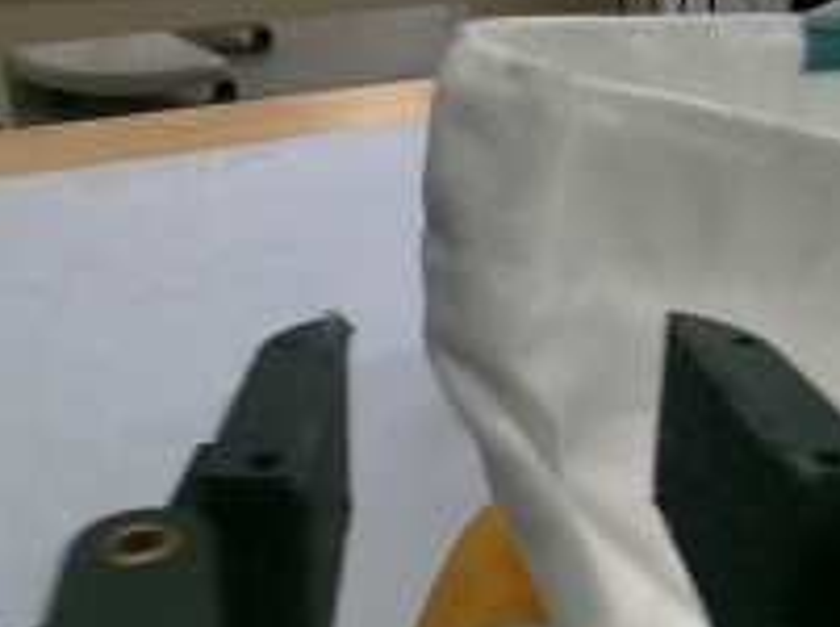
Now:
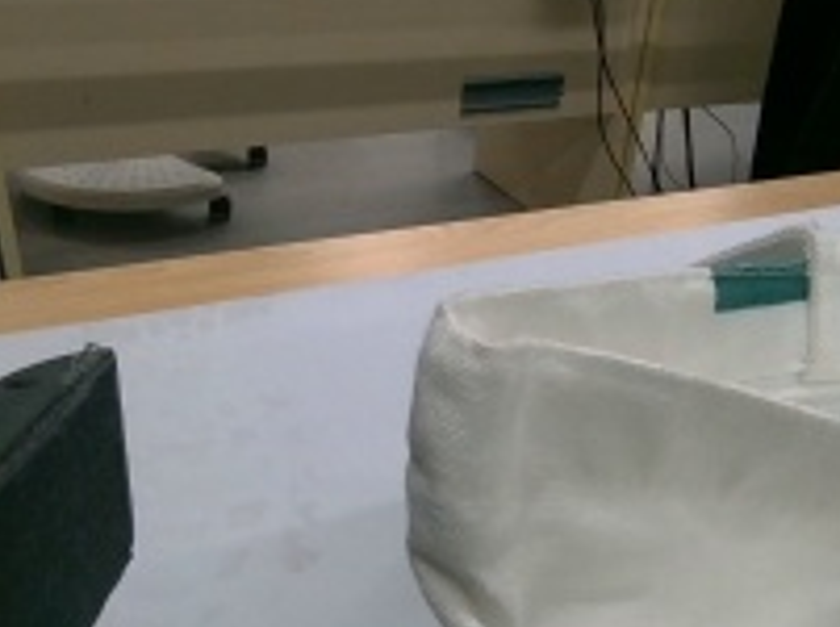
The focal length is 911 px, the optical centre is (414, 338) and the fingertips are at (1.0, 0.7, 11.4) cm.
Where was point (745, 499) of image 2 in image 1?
[825, 285]
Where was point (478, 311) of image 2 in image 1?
[511, 42]
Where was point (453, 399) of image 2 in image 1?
[482, 137]
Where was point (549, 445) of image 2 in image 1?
[594, 215]
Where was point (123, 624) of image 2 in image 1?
[118, 467]
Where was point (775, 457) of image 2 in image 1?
out of view
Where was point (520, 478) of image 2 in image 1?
[560, 254]
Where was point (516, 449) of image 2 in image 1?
[555, 216]
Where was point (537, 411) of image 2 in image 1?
[580, 170]
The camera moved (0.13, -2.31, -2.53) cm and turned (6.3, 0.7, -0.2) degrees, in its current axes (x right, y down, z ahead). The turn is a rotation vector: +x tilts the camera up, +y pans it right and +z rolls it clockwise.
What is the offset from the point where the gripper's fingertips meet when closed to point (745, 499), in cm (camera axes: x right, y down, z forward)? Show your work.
In image 1: (825, 285)
Lens distortion: small
Without the rotation = (825, 285) rotated by (-6.3, -0.7, 0.2) degrees = (812, 387)
Shift in y = 387 - 499 = -112 px
Pixels from centre = 387 - 338 = 49 px
Depth = (focal length * move down - pixels from centre * move ahead) / shift = (911 * (-2.31) - 49 * (-2.53)) / (-112) = (-2104.41 - (-123.97)) / (-112) = -1980.44 / (-112) = 17.7 cm
Right of the camera = (x - centre x) * depth / focal length = (745 - 414) * 17.7 / 911 = 6.4 cm
Down from the camera = (y - centre y) * depth / focal length = (499 - 338) * 17.7 / 911 = 3.1 cm
From the fingertips = (right, down, depth) - fingertips = (6.4, 3.1, 17.7) - (1.0, 0.7, 11.4) = (5.4, 2.4, 6.3) cm
Between the fingers? no
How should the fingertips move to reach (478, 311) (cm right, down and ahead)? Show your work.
In image 1: (511, 42)
Lens distortion: small
Without the rotation = (511, 42) rotated by (-6.3, -0.7, 0.2) degrees = (498, 150)
Shift in y = 150 - 311 = -161 px
Pixels from centre = 150 - 338 = -188 px
Depth = (focal length * move down - pixels from centre * move ahead) / shift = (911 * (-2.31) - (-188) * (-2.53)) / (-161) = (-2104.41 - 475.64) / (-161) = -2580.05 / (-161) = 16.0 cm
Right of the camera = (x - centre x) * depth / focal length = (478 - 414) * 16.0 / 911 = 1.1 cm
Down from the camera = (y - centre y) * depth / focal length = (311 - 338) * 16.0 / 911 = -0.5 cm
From the fingertips = (right, down, depth) - fingertips = (1.1, -0.5, 16.0) - (1.0, 0.7, 11.4) = (0.1, -1.2, 4.6) cm
Between the fingers? no
